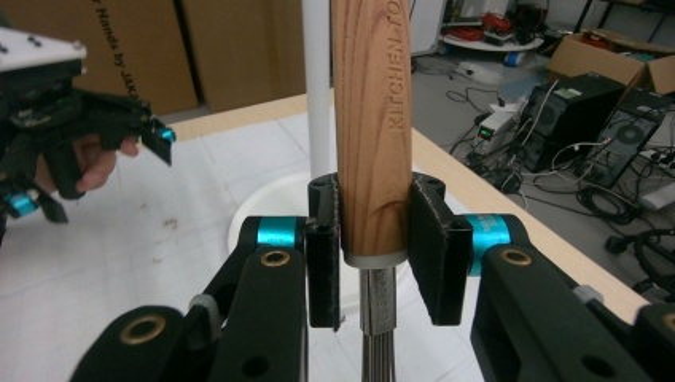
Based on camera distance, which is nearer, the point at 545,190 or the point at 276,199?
the point at 276,199

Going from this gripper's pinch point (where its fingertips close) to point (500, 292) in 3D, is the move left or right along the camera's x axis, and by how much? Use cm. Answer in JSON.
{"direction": "right", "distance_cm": 2.0}

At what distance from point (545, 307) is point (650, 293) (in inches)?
55.31

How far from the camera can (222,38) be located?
1.64 metres

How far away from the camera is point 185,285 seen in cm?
34.4

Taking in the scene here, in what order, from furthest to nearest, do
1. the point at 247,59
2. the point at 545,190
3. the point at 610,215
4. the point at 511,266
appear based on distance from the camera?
the point at 247,59, the point at 545,190, the point at 610,215, the point at 511,266

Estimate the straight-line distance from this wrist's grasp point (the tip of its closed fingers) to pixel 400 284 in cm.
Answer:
25.9

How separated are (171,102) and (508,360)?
2.02 metres

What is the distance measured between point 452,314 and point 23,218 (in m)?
0.52

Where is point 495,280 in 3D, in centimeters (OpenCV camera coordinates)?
(2.9, 1.7, 6.4)

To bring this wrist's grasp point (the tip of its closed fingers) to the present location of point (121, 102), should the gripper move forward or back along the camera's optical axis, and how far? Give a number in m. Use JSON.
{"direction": "forward", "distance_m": 0.200}

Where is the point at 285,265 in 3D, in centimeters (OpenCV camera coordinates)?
(-1.0, 1.4, 6.6)

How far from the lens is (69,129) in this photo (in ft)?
0.96

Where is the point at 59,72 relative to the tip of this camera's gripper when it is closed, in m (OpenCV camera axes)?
(-0.227, -0.099, 0.157)

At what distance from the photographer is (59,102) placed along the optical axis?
28.2cm

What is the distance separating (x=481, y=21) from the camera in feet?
8.13

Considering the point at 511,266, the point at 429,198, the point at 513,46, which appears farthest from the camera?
the point at 513,46

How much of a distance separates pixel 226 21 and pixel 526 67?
6.824 feet

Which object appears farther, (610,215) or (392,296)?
(610,215)

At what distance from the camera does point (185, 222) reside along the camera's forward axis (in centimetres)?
41.0

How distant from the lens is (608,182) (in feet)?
4.75

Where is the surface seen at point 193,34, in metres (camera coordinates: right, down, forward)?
(-0.656, -0.714, 1.572)

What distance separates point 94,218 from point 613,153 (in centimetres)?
171.8

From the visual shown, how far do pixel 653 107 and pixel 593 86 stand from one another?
21.8 cm

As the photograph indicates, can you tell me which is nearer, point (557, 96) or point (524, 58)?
point (557, 96)

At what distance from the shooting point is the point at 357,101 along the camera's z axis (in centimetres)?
9.3

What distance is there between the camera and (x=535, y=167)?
1528 millimetres
